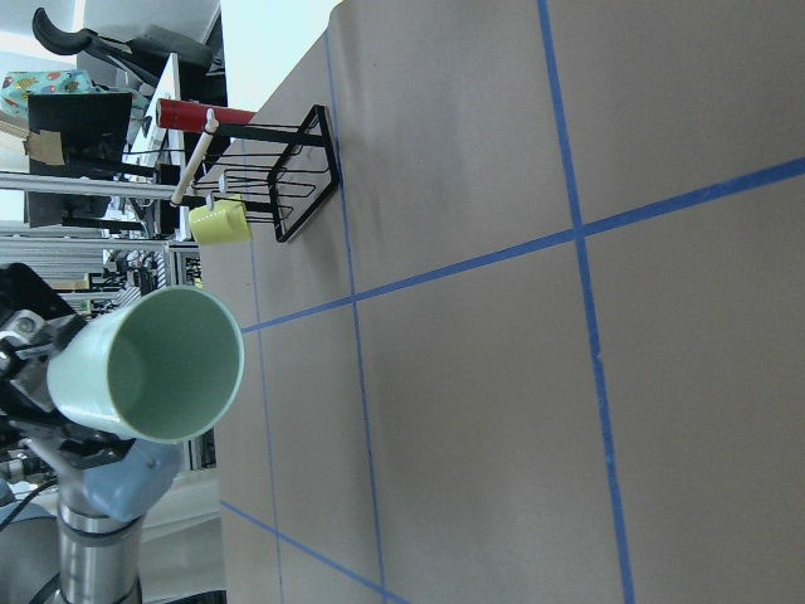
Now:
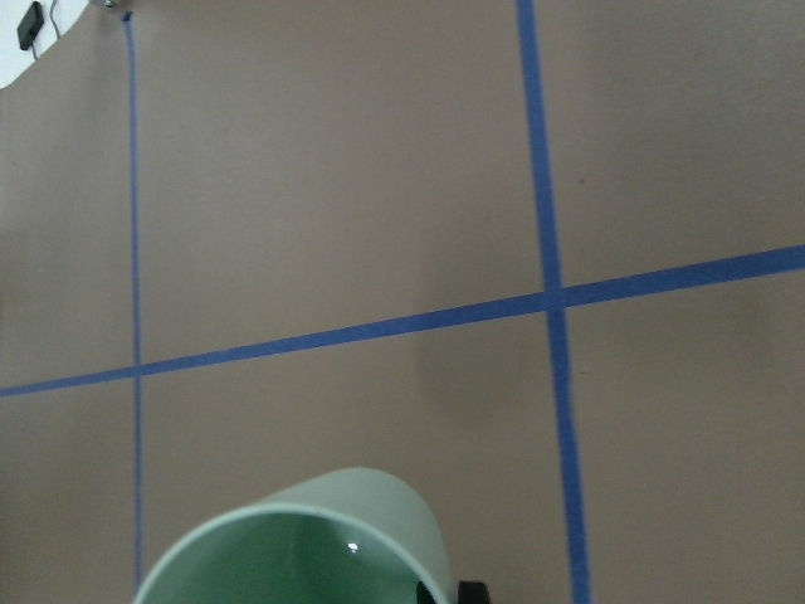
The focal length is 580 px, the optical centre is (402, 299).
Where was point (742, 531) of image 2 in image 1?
out of view
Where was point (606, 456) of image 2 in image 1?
out of view
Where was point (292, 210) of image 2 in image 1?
out of view
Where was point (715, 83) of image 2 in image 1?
out of view
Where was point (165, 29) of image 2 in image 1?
out of view
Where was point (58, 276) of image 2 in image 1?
[451, 159]
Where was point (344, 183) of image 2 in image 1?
out of view
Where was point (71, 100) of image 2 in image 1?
out of view
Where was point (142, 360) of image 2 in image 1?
[584, 219]
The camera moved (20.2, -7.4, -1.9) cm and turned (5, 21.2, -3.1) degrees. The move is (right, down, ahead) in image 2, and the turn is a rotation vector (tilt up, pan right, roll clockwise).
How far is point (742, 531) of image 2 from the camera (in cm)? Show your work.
In image 1: out of view, so can't triangulate
Depth ≈ 24.6 cm
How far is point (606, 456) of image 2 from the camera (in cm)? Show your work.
In image 1: out of view, so can't triangulate
Depth ≈ 28.0 cm
